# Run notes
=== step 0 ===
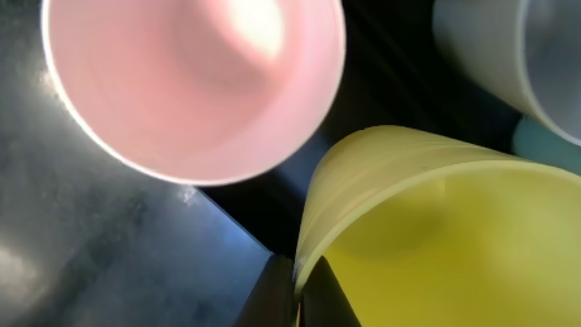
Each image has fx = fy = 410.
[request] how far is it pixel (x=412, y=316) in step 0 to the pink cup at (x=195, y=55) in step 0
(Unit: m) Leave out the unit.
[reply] 0.124
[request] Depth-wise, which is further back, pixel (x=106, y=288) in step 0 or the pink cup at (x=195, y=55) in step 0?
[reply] pixel (x=106, y=288) in step 0
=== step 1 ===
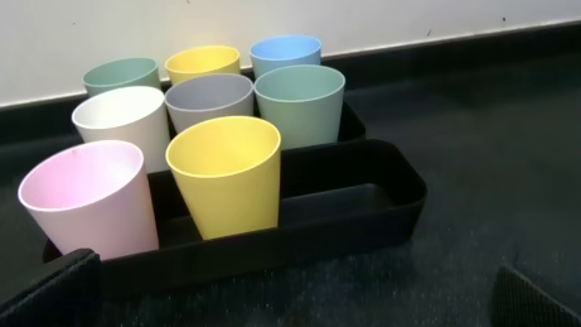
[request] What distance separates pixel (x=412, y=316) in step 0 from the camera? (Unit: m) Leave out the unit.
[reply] 0.141
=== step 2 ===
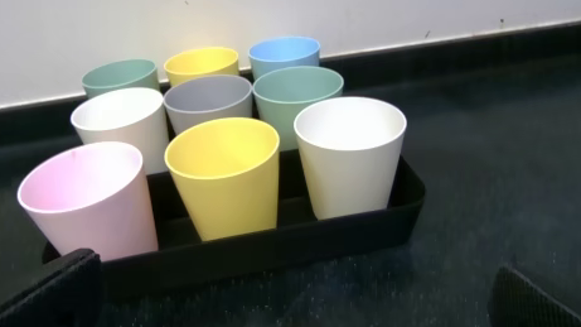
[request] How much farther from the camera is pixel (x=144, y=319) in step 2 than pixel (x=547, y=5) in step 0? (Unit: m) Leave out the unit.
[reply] 0.094
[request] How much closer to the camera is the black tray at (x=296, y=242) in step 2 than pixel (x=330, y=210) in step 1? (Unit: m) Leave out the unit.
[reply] 0.064
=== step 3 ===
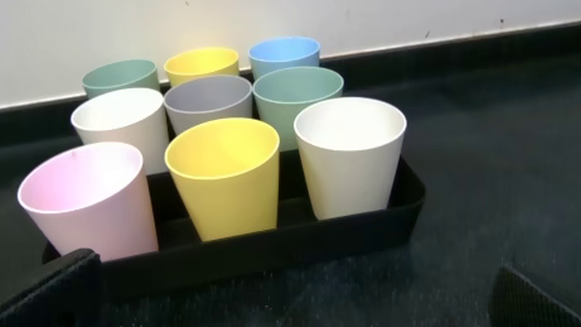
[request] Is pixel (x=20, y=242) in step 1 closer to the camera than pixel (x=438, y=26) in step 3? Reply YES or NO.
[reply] YES
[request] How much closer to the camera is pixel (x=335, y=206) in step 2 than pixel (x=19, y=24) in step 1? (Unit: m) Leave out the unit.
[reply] 0.143
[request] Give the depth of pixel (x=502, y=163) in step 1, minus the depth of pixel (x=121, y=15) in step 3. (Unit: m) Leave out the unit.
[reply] -0.077
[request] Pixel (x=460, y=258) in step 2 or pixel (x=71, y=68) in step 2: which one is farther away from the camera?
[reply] pixel (x=71, y=68) in step 2
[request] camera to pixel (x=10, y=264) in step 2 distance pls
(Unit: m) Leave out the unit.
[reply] 0.322
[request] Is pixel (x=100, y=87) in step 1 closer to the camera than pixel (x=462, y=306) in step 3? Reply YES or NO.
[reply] NO
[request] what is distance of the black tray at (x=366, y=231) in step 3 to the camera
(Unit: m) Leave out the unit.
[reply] 0.291
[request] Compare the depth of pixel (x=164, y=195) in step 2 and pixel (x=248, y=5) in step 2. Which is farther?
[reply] pixel (x=248, y=5) in step 2
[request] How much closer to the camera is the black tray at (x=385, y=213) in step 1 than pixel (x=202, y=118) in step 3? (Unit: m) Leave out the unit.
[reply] 0.045
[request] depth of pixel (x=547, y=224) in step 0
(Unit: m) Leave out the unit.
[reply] 0.115
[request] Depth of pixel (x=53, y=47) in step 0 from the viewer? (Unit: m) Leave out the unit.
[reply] 0.099
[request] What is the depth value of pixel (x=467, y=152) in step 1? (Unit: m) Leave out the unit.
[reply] 0.400
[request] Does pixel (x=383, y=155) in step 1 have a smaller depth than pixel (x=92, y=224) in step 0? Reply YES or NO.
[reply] NO
